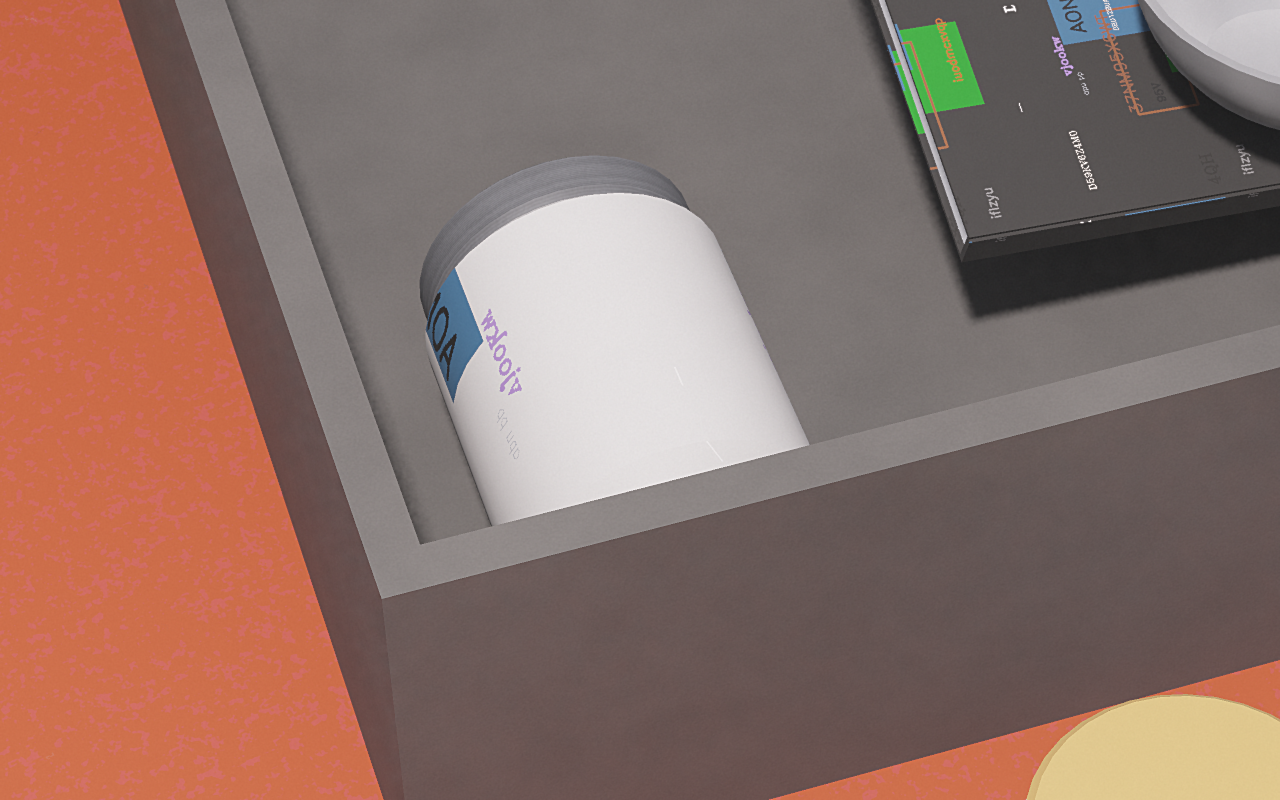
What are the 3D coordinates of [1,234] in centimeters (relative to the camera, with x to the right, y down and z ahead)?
(-18.4, -4.8, 110.2)

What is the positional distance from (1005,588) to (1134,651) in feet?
0.181

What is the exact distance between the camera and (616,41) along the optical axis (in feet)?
3.758

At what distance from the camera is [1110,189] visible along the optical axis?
1018 millimetres

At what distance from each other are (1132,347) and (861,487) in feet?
0.654

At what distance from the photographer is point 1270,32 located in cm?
104.2

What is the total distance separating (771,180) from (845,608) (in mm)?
220

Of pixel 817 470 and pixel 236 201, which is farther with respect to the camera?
pixel 236 201

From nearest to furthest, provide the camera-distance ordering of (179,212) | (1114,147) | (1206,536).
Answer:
(1206,536)
(1114,147)
(179,212)

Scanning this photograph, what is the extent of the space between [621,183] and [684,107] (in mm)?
131

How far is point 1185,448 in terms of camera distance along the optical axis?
91.2 centimetres

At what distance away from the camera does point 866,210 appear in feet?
3.601

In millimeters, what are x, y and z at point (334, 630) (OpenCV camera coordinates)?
(-79, 59, 987)

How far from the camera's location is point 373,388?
41.61 inches

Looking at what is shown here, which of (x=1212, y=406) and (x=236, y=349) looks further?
(x=236, y=349)

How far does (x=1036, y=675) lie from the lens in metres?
0.964

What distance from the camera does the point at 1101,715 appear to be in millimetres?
860
